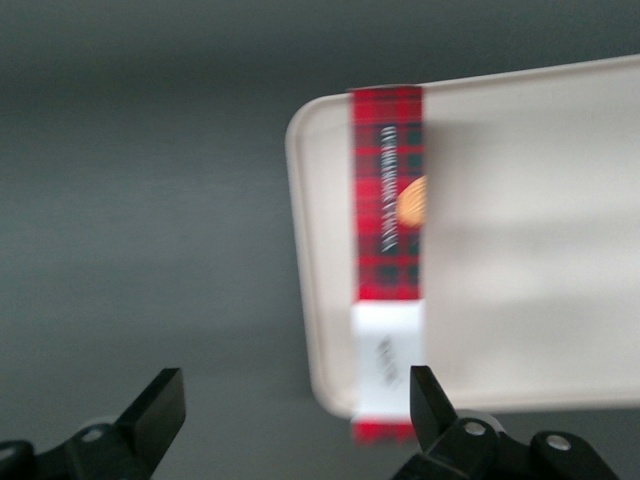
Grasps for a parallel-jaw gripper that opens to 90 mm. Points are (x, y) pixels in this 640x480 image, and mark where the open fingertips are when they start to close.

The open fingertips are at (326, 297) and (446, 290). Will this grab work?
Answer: Yes

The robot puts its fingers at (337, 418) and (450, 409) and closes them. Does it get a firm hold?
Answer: No

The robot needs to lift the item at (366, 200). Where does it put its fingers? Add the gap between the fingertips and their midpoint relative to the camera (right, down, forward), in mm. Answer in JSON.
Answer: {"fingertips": [[339, 272], [433, 271]], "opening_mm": 62, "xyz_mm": [42, 18, 259]}

